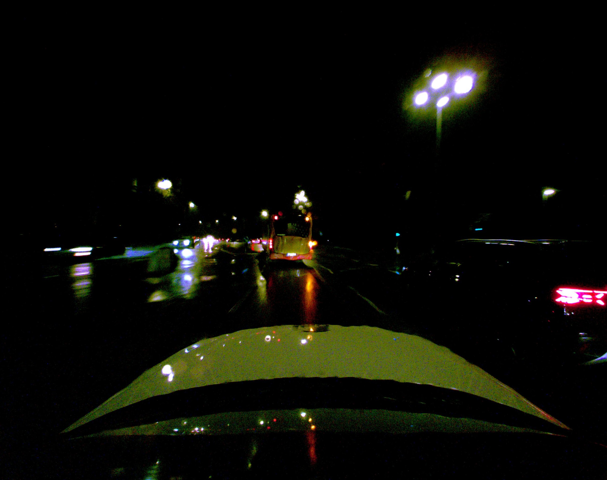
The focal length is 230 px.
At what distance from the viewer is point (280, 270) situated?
1286 centimetres

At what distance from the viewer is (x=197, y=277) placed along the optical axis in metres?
8.81

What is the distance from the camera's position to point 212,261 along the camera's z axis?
14.3m

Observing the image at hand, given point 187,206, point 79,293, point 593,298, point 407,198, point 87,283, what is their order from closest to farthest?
point 593,298 < point 79,293 < point 87,283 < point 407,198 < point 187,206

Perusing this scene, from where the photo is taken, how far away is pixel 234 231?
21.7 meters

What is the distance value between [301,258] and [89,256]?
12.9 metres

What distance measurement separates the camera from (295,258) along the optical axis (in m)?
13.2

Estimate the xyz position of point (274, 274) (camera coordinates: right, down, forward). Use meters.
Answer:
(-1.91, 2.02, 12.88)

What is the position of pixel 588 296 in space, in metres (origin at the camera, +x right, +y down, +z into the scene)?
(2.70, 0.55, 2.19)

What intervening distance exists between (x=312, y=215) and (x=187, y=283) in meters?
7.80

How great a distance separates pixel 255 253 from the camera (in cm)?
2176

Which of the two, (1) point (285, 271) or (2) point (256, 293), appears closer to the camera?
(2) point (256, 293)

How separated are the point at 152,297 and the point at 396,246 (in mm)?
26286

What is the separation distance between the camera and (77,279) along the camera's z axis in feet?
25.7

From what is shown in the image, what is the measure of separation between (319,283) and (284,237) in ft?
17.7

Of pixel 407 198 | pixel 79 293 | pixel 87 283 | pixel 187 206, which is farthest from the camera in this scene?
pixel 187 206

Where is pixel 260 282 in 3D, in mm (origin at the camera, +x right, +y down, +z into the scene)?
(-1665, 1538, 8071)

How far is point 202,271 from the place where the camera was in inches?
406

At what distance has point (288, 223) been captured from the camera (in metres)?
13.1

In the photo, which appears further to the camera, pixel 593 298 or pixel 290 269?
pixel 290 269

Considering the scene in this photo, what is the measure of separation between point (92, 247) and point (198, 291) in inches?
490

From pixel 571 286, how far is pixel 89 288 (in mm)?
9885

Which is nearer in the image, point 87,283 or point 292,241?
point 87,283
